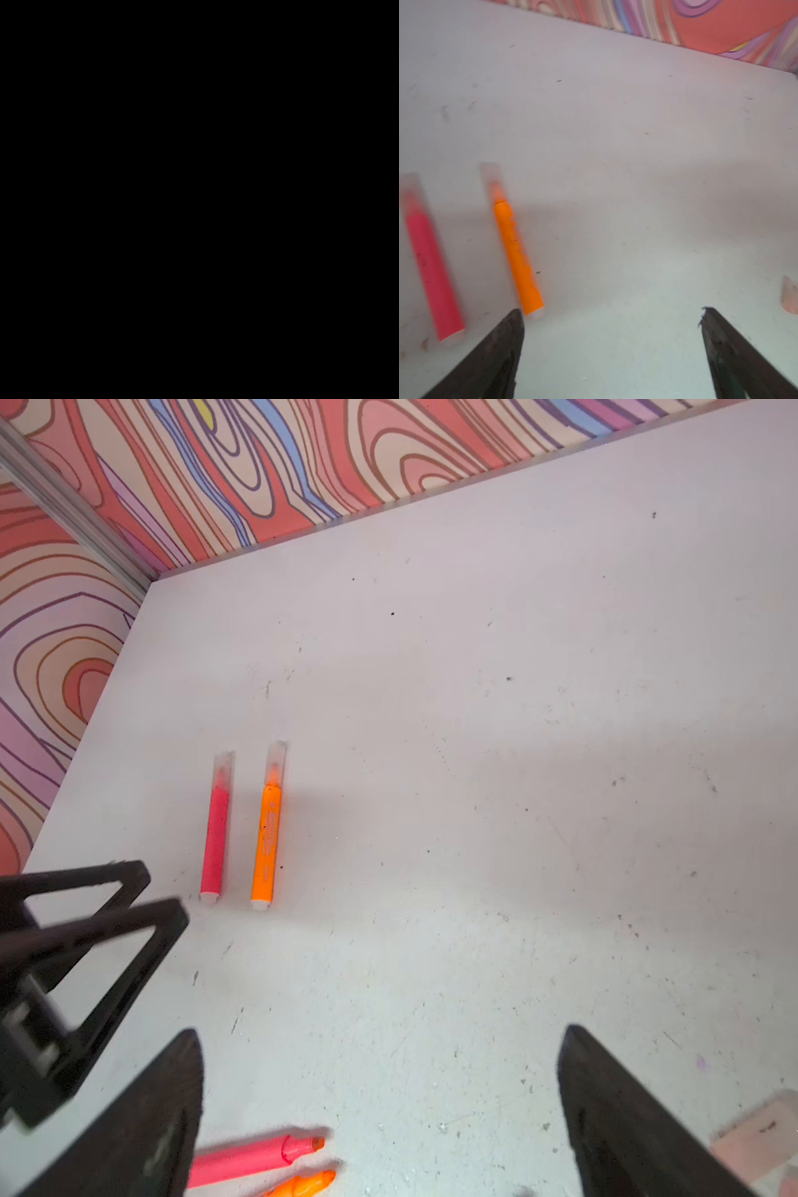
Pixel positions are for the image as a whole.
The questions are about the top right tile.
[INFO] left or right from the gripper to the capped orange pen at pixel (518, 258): Left.
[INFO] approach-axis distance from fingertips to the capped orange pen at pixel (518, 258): 8.7 centimetres.
